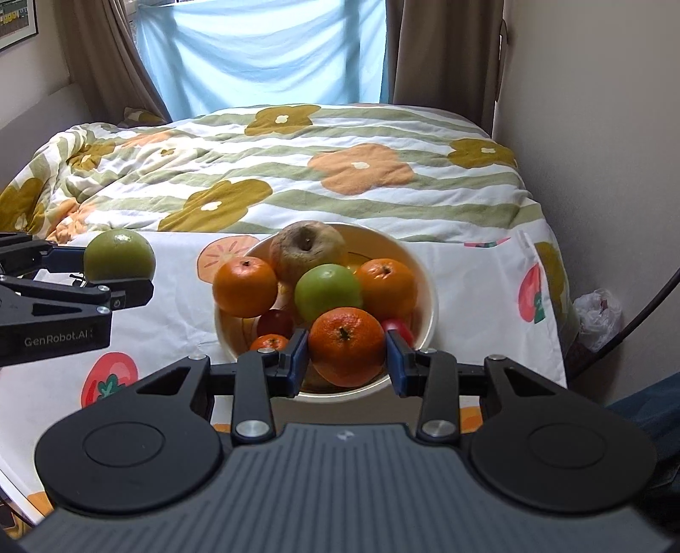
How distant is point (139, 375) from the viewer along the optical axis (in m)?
0.252

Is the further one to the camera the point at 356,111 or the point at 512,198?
the point at 356,111

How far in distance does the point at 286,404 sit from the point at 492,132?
56.79 inches

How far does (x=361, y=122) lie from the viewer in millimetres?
1043

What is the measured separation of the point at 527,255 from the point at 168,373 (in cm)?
35.4

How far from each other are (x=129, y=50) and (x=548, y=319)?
192.3cm

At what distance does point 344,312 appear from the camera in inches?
5.34

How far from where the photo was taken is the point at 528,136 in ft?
3.176

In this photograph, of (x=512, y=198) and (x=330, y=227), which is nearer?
(x=330, y=227)

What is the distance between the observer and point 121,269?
0.160 meters

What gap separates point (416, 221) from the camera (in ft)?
2.233

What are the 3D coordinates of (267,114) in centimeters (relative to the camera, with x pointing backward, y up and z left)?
(-114.1, 58.2, 30.0)

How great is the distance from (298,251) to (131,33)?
5.766 ft

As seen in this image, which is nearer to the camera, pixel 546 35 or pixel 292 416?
pixel 292 416

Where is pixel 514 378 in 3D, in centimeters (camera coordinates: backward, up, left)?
(-7.8, -3.4, -4.9)

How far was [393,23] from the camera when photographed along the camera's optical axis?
1.090 m

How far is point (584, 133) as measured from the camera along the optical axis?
648 millimetres
